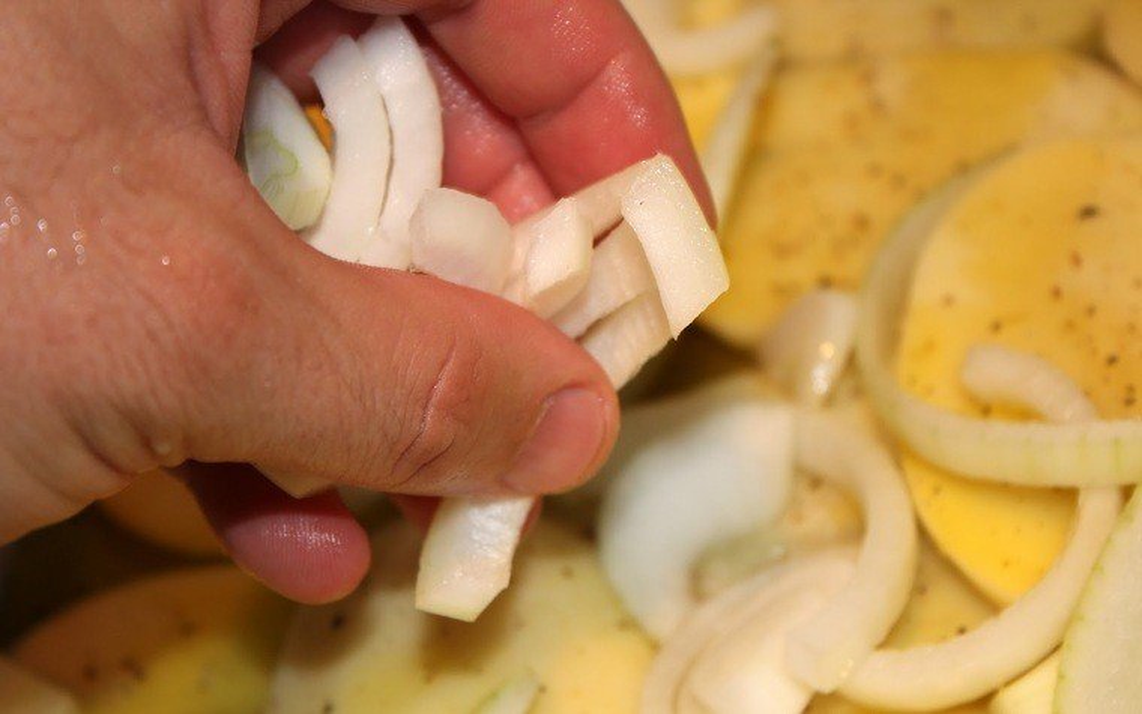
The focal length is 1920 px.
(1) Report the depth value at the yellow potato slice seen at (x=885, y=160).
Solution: 31.7 centimetres.
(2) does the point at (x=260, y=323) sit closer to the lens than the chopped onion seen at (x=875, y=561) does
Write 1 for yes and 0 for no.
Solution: 1
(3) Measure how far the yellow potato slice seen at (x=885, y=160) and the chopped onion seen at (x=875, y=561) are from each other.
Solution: 7.9 centimetres.
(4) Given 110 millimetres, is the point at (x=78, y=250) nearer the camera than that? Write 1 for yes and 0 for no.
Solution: 0
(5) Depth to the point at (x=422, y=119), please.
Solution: 25.6 centimetres.
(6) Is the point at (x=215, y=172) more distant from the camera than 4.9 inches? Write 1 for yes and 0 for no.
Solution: 1
